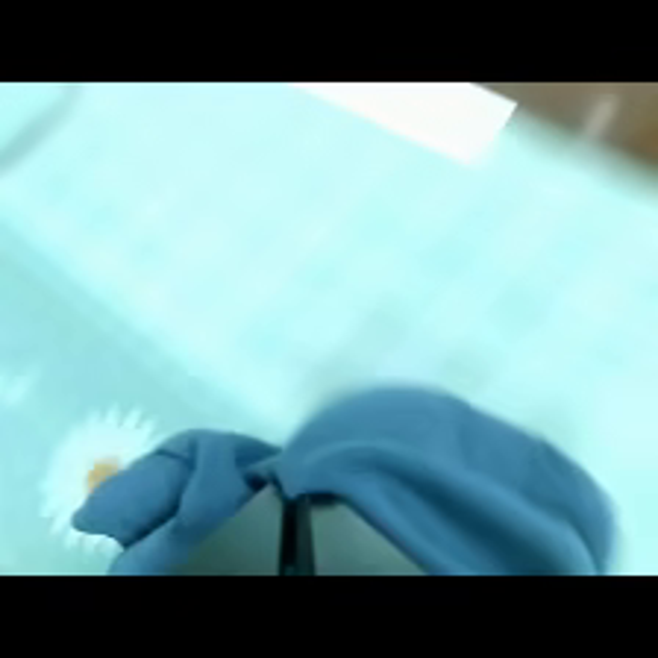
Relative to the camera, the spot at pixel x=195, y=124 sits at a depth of 72.1 centimetres.
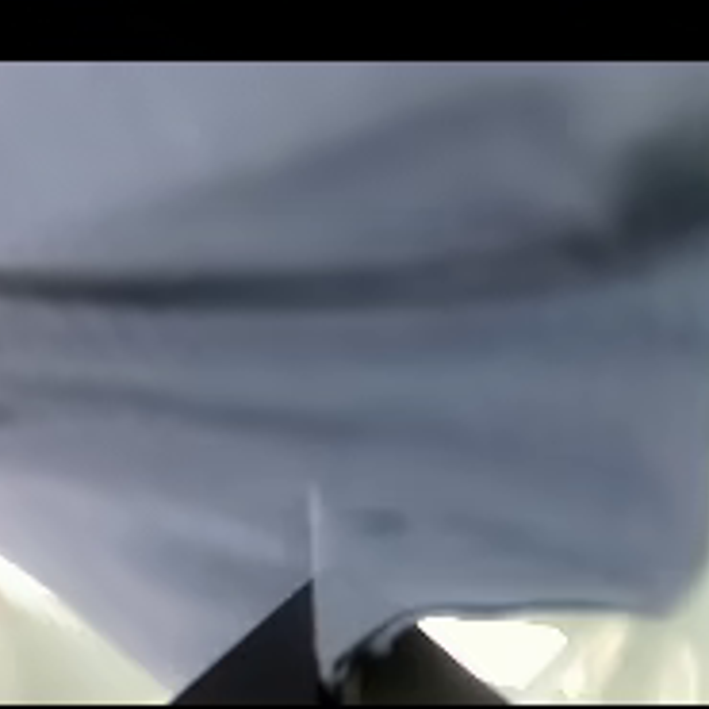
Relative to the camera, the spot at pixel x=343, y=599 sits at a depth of 18.3 centimetres.
